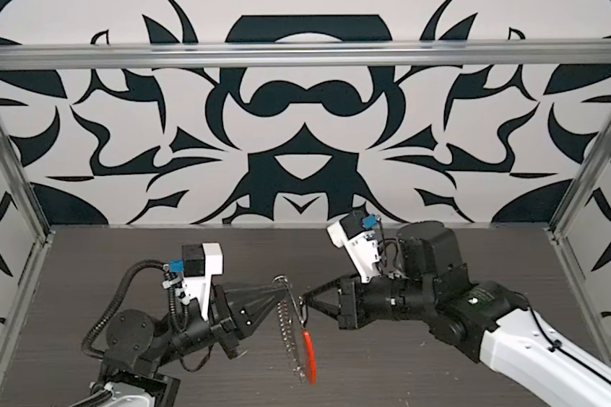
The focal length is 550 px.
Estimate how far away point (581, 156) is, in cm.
115.8
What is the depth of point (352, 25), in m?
0.944
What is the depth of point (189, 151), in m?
1.135
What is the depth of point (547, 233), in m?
1.264
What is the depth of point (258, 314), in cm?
71.6
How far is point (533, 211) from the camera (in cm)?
125.6
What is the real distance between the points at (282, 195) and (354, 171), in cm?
16.8
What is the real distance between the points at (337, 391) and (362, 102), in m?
0.552
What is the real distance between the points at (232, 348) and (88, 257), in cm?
67.4
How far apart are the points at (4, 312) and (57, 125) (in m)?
0.404
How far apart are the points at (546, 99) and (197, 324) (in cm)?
82.6
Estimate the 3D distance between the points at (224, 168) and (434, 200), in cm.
48.2
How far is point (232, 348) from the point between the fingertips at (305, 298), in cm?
14.6
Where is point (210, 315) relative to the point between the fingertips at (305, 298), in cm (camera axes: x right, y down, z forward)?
-12.2, 1.8, -10.4
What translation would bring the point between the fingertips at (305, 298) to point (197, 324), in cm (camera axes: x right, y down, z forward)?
-14.0, 3.0, -9.0
